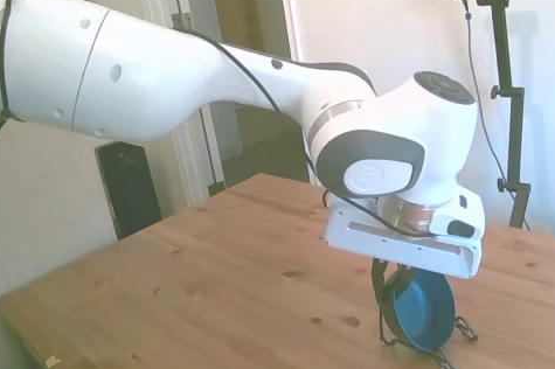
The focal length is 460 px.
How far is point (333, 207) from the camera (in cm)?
57.2
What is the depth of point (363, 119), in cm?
45.0
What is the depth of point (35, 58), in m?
0.335
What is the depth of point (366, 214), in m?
0.560
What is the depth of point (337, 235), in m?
0.587
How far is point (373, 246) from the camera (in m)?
0.583
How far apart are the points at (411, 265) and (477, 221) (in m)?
0.117
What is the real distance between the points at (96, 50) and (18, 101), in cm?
6.9
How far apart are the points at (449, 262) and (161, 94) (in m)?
0.396
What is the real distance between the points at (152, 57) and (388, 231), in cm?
34.8
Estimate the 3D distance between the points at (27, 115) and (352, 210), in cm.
35.2
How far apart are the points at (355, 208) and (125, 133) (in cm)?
28.6
